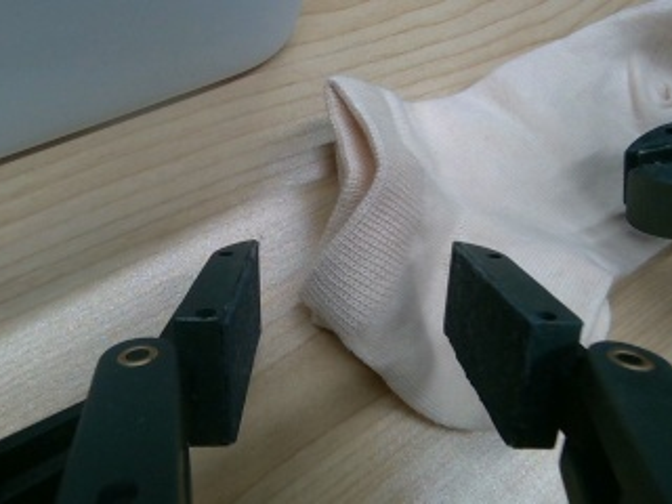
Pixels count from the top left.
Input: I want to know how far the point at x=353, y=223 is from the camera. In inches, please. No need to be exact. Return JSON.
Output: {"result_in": 4}
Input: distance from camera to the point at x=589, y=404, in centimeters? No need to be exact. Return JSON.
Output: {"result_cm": 6}
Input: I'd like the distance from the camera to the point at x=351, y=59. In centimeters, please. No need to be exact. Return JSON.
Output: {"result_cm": 16}
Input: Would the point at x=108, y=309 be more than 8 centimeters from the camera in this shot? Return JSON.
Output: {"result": true}
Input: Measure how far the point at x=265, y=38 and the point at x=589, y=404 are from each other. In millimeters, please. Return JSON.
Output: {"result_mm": 127}
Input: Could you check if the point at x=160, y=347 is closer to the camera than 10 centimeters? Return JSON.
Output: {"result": true}
